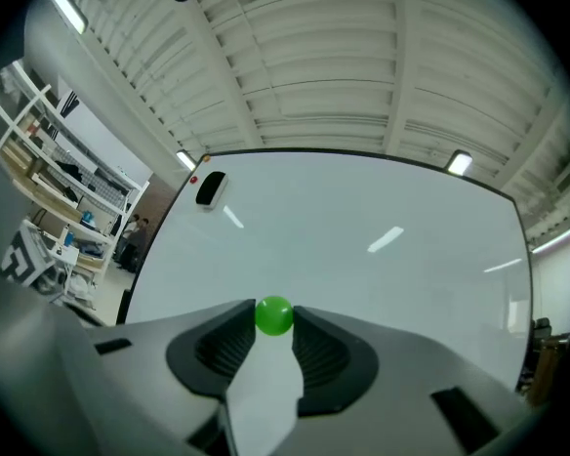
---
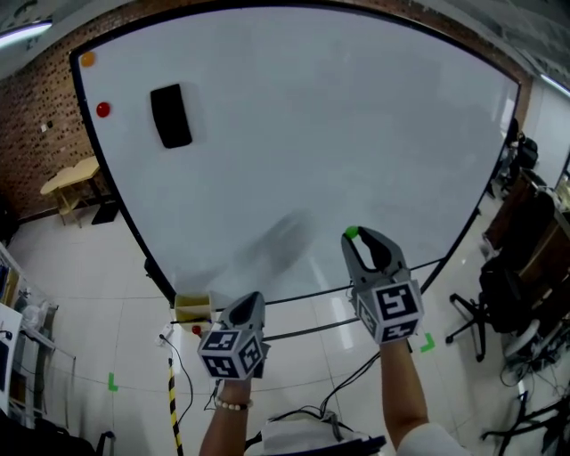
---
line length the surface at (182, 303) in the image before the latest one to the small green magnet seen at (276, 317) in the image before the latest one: 29.7 cm
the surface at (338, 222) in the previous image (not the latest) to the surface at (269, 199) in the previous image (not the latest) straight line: 16.2 cm
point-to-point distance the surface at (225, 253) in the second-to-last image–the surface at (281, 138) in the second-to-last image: 185.7 cm
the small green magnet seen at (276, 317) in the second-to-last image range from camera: 10.3 cm
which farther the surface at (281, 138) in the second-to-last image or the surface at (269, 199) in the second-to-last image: the surface at (281, 138) in the second-to-last image
